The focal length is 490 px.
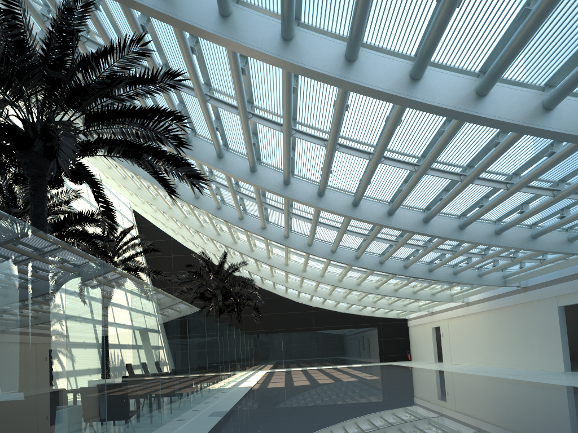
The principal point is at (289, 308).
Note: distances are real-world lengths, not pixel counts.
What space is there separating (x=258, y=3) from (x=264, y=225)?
1172 cm

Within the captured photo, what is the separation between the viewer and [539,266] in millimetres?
16416

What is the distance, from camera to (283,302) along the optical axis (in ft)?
124

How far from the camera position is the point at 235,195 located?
644 inches

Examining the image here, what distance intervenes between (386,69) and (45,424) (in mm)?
6275

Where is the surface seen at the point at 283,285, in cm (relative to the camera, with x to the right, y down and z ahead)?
(-34, -146, 3120)

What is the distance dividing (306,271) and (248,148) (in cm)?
1381

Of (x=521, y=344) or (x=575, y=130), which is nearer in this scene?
(x=575, y=130)

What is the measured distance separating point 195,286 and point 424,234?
15674mm

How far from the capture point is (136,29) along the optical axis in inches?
335

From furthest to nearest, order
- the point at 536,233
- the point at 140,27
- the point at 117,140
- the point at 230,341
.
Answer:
the point at 230,341 > the point at 536,233 > the point at 140,27 > the point at 117,140

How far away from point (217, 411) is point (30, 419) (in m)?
7.14

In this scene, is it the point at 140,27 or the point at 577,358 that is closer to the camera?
the point at 140,27

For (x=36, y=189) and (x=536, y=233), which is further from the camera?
(x=536, y=233)

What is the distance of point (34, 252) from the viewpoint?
4.87m

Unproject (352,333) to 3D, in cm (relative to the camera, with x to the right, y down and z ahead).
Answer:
(468, 188, 3625)

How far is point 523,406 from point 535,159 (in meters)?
4.69

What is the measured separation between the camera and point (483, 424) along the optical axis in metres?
7.68

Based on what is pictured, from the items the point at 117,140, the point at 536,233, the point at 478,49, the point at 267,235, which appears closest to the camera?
the point at 478,49

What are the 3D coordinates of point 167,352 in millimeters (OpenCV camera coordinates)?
(-2487, 915, 10063)

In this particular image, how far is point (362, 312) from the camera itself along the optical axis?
37178mm

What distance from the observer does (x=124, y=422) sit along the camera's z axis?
7.21 metres

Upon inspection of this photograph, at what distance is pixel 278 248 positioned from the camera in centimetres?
2227
